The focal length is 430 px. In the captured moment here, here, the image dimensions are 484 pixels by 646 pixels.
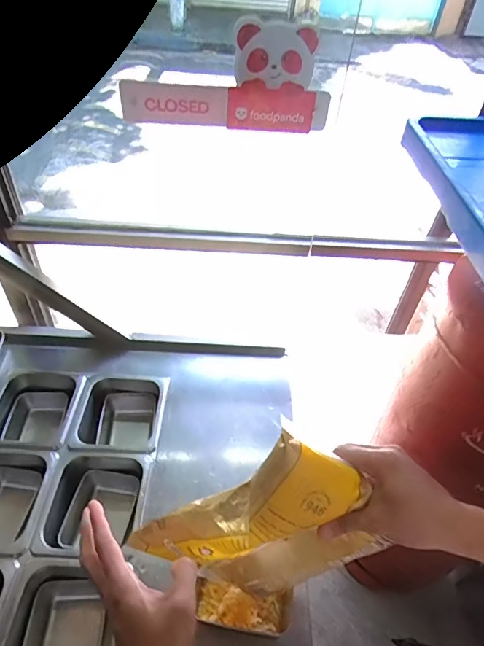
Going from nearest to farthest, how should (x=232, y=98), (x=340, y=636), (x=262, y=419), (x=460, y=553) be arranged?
(x=460, y=553) → (x=232, y=98) → (x=262, y=419) → (x=340, y=636)

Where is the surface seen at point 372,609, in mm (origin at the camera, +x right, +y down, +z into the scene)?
(409, 893, 1331)

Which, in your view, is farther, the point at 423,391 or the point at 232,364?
the point at 232,364

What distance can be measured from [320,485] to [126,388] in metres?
0.571

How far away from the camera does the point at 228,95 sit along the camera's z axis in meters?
0.719

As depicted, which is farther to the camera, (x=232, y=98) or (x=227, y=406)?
(x=227, y=406)

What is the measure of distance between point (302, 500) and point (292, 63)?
0.644 metres

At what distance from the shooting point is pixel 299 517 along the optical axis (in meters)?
0.410

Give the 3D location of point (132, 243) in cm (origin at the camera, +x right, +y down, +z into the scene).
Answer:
(-22.5, -16.4, 87.5)

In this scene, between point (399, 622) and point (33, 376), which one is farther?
point (399, 622)

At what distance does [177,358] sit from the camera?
0.934 meters

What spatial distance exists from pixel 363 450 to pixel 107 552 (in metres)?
0.273

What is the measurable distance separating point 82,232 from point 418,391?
2.437ft

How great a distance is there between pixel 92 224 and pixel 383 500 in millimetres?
710

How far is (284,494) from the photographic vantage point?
0.404 metres

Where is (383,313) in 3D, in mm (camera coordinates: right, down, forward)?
(832, -58, 2513)

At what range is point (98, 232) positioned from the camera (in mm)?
843

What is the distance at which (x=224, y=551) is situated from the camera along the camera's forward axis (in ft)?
1.460

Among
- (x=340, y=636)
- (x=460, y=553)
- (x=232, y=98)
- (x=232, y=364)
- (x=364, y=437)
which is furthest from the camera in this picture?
(x=364, y=437)

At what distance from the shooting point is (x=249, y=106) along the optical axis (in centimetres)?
73.0

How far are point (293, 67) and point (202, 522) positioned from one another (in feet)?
2.208

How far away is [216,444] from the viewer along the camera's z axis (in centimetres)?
79.0

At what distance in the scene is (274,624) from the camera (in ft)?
1.954
